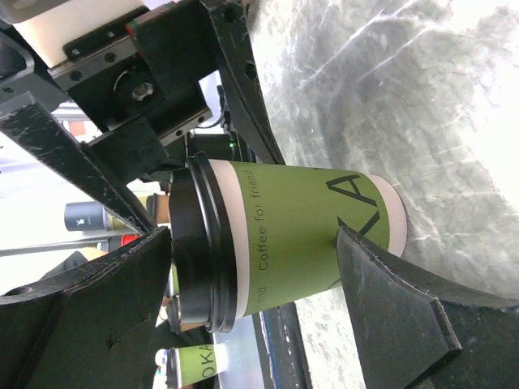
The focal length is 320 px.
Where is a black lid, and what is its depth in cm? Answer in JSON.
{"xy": [204, 258], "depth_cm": 12.9}
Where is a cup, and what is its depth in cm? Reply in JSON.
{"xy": [255, 226], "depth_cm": 13.6}
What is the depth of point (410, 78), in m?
0.168
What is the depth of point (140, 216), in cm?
18.7
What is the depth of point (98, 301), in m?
0.083
